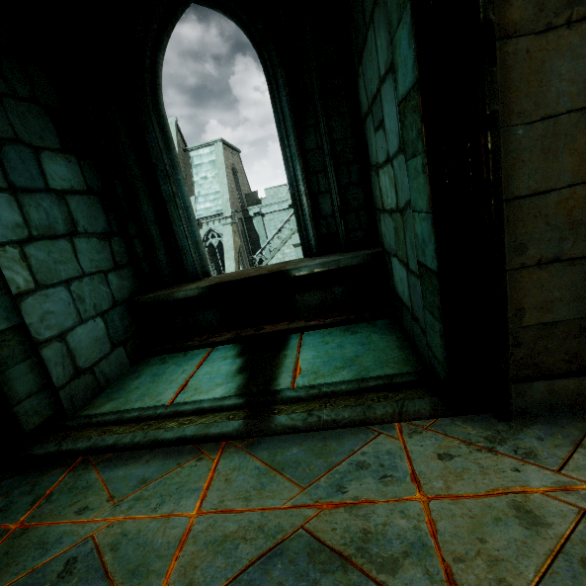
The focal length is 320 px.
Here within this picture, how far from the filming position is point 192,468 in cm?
191

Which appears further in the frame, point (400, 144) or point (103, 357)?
point (103, 357)

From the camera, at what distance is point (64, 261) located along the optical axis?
3.00m

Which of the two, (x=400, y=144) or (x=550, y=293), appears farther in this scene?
(x=400, y=144)

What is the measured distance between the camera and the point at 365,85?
275 cm

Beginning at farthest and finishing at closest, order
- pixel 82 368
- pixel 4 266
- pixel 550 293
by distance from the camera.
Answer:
pixel 82 368
pixel 4 266
pixel 550 293

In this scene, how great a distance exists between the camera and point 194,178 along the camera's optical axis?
2740cm

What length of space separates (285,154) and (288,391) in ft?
8.98

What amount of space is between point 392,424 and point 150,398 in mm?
2087

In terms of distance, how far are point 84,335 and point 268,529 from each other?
262 cm

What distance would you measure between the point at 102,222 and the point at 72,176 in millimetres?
537

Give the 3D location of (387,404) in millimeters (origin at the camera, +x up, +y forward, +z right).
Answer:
(-721, 2051, 610)

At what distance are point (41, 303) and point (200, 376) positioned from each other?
150 centimetres

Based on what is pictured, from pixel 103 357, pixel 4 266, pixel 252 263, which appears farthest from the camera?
pixel 252 263

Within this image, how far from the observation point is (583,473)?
4.60 feet

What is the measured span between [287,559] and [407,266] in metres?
1.91

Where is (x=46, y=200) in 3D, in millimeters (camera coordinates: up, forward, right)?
(874, 2925, -2317)

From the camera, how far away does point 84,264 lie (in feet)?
10.6

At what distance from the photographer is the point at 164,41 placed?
3576 mm

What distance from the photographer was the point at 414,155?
5.97ft

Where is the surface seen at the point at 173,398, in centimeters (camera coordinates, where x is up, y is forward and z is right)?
(-93, 275, -106)

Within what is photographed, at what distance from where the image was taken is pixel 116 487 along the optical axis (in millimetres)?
1885

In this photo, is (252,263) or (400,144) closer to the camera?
(400,144)
